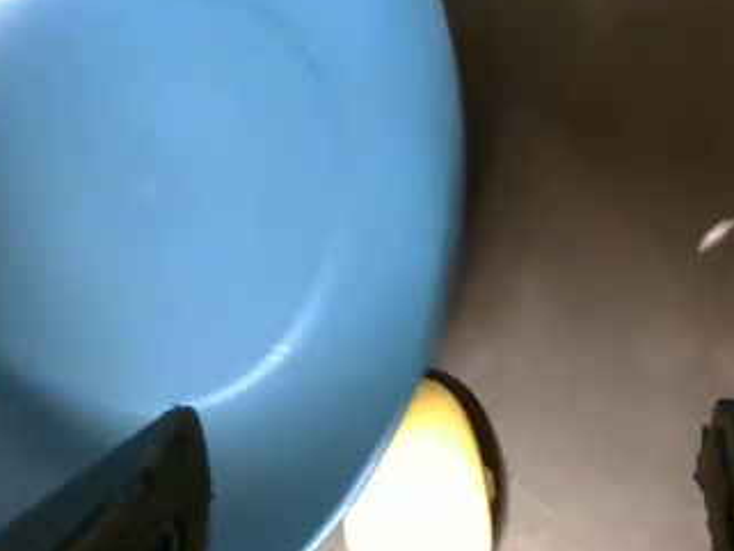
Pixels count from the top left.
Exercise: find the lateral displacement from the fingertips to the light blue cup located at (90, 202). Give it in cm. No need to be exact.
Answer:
left by 10
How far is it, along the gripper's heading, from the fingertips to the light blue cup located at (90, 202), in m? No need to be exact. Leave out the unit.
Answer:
0.11
